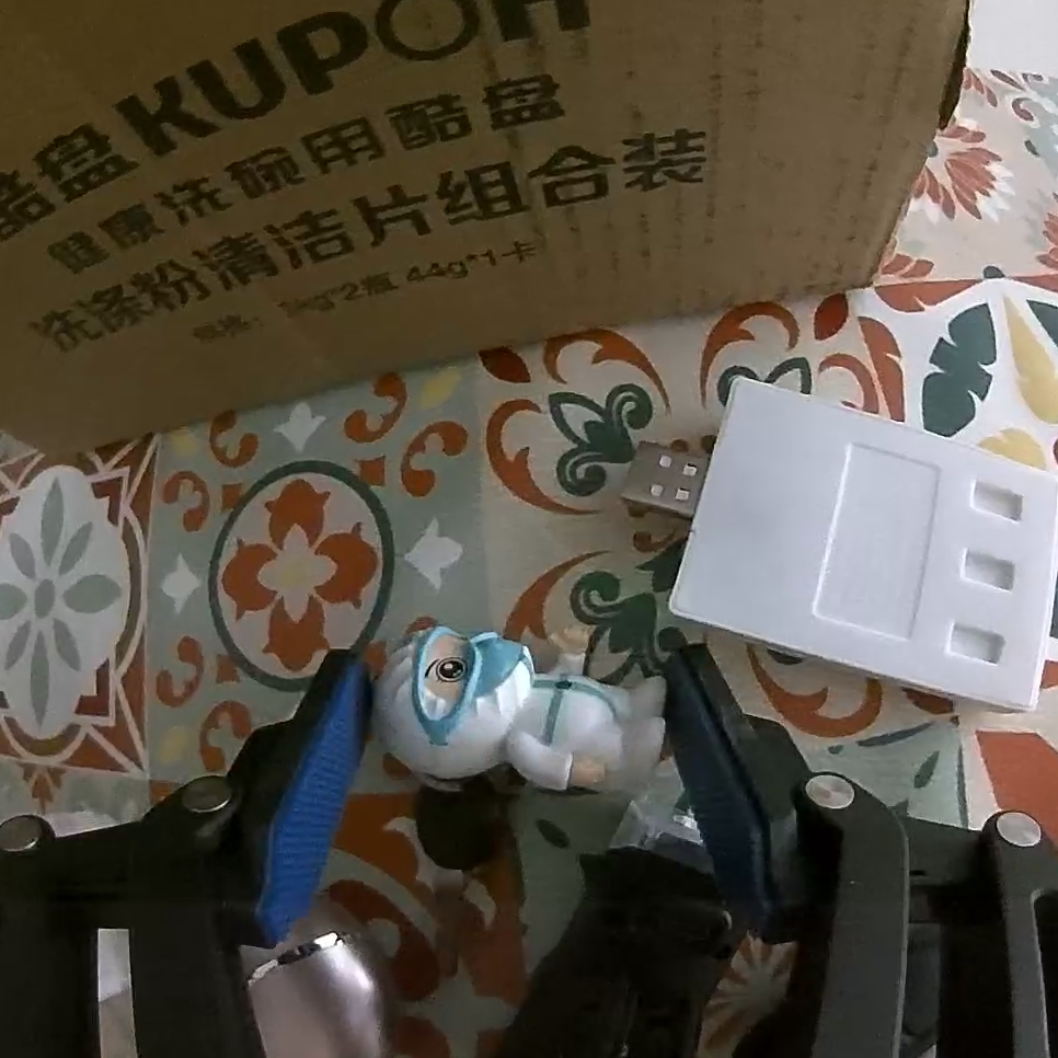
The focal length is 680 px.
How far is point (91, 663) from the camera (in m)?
0.155
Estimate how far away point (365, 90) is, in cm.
7.8
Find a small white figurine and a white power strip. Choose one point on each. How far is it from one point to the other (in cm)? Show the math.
Small white figurine: at (463, 706), depth ≈ 10.5 cm
White power strip: at (872, 544), depth ≈ 10.9 cm
Offset in the image plane ≈ 7.7 cm
Depth offset = 10.9 − 10.5 = 0.4 cm
Distance = √(offset in the image plane² + depth offset²) = √(7.7² + 0.4²) = 7.7 cm
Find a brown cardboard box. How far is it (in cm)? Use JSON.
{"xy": [190, 79], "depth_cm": 6.9}
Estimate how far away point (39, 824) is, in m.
0.063
